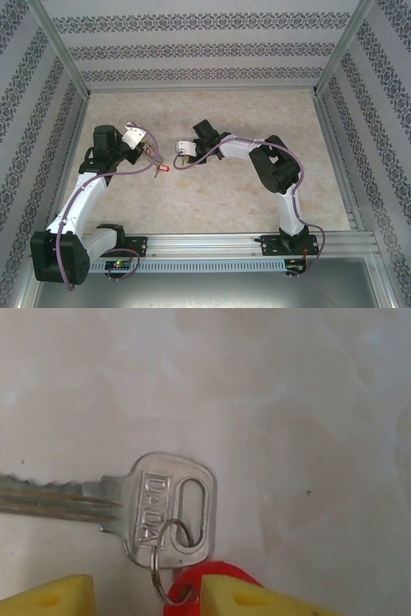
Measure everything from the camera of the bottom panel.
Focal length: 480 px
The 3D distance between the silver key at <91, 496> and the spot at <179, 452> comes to 2.3 cm.
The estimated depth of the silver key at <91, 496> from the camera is 10.5 cm.
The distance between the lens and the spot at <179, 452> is 11.3 cm.
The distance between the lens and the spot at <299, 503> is 12.3 cm.
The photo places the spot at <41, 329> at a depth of 10.3 cm.
